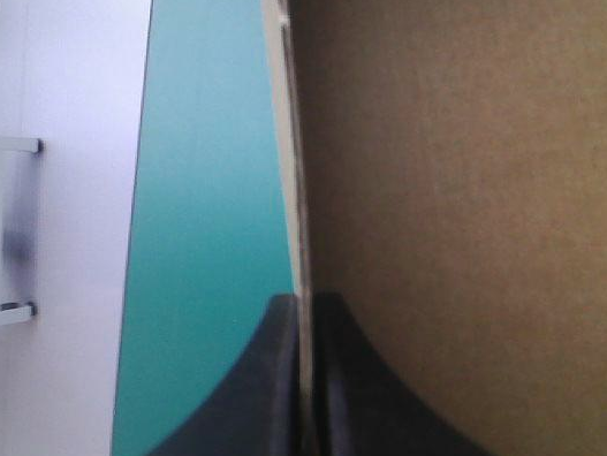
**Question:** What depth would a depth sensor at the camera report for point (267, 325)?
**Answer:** 10 centimetres

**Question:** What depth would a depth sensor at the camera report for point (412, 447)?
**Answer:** 7 centimetres

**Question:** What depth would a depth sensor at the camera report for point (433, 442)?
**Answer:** 7 centimetres

